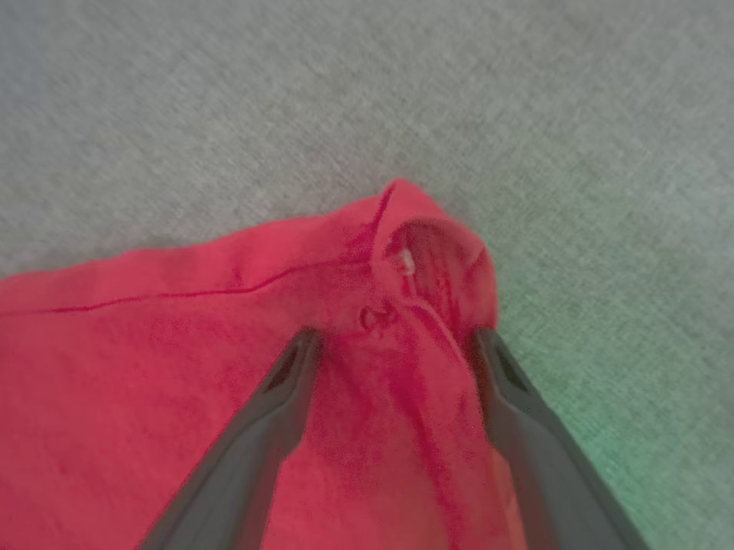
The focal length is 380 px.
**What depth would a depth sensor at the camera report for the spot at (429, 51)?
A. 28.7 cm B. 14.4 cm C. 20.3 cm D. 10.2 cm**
D. 10.2 cm

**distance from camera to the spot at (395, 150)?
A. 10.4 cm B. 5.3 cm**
A. 10.4 cm

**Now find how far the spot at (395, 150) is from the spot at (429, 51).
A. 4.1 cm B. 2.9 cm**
B. 2.9 cm

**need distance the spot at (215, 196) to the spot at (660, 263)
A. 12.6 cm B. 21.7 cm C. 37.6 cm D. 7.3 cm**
A. 12.6 cm

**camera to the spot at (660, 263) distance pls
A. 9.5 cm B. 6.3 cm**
A. 9.5 cm

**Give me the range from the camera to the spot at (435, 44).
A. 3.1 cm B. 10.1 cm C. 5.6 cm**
B. 10.1 cm

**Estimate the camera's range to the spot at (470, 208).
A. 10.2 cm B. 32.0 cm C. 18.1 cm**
A. 10.2 cm

